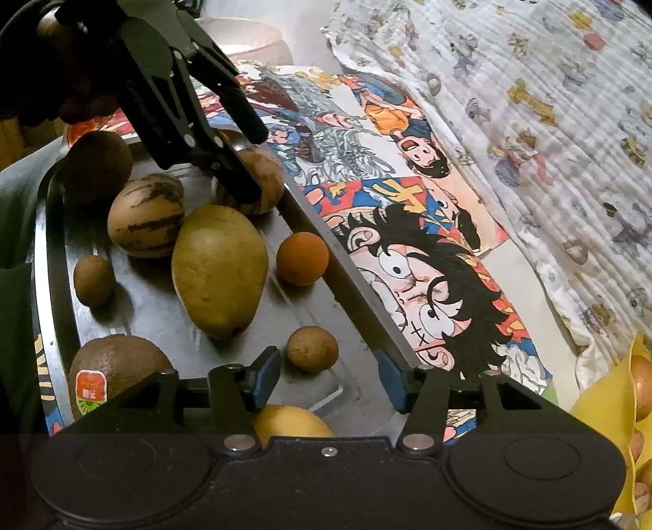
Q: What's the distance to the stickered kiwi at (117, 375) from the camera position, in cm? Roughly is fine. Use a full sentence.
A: Along the camera's viewing axis, the stickered kiwi at (117, 375) is 9cm out.
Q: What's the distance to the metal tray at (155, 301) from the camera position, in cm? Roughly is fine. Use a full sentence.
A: Along the camera's viewing axis, the metal tray at (155, 301) is 16cm out.
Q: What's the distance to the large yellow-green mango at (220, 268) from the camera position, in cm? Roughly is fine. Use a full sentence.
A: Along the camera's viewing axis, the large yellow-green mango at (220, 268) is 14cm out.
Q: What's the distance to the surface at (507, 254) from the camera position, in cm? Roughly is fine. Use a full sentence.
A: Along the camera's viewing axis, the surface at (507, 254) is 32cm out.
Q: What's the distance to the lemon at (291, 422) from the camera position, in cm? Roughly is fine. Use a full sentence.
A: Along the camera's viewing axis, the lemon at (291, 422) is 11cm out.
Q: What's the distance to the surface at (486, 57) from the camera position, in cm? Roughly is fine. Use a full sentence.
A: Along the camera's viewing axis, the surface at (486, 57) is 28cm out.
